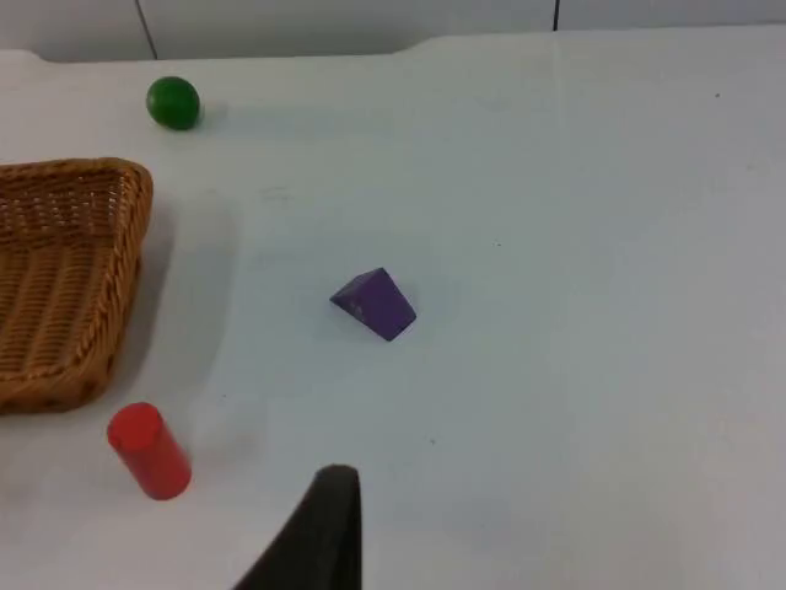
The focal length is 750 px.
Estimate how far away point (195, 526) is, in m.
0.43
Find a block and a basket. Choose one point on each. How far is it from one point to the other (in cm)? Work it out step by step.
Block: pixel (370, 298), depth ≈ 48.6 cm
Basket: pixel (75, 215), depth ≈ 55.9 cm
Gap in the image plane ≈ 22.9 cm
Depth gap = 55.9 - 48.6 = 7.3 cm
Total distance = √(gap in the image plane² + depth gap²) = √(22.9² + 7.3²) = 24.0 cm
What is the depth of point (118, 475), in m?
0.45
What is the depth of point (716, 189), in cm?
57.4
